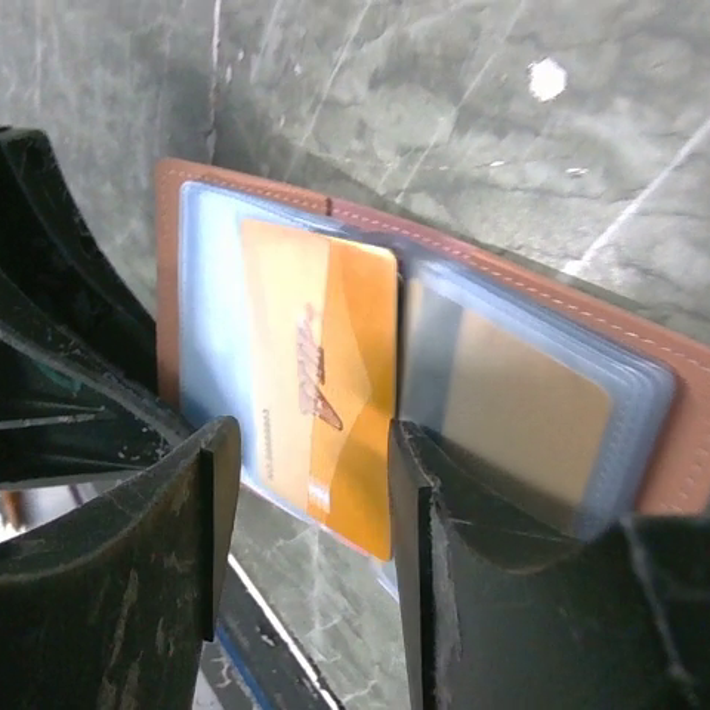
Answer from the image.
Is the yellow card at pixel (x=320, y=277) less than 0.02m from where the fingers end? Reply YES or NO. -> NO
